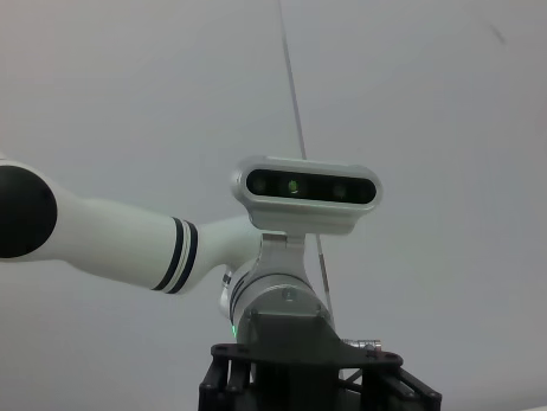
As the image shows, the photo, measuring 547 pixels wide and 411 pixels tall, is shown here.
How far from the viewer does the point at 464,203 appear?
0.843 metres

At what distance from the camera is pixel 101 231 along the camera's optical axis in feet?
1.616

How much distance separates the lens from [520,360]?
2.813ft

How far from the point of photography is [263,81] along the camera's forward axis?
825 mm

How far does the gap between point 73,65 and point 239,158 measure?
0.211m

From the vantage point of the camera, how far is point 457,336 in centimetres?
85.3

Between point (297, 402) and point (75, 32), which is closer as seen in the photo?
point (297, 402)

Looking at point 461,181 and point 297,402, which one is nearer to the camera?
point 297,402

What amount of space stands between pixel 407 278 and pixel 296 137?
8.38 inches

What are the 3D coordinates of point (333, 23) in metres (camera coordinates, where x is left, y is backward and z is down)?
(-0.069, -0.824, -0.210)

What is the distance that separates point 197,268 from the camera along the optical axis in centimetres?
54.4

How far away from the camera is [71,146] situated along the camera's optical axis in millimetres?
818

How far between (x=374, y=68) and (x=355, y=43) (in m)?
0.036

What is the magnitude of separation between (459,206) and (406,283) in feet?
0.363

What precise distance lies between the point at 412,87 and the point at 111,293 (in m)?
0.422

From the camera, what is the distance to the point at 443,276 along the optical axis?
2.782ft

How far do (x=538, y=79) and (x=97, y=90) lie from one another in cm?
50.8

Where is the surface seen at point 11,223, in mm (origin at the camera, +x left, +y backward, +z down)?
(163, -453, 11)

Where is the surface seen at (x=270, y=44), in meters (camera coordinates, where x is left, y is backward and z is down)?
(0.003, -0.823, -0.185)

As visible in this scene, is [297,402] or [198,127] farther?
[198,127]

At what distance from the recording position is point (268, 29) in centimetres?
82.2
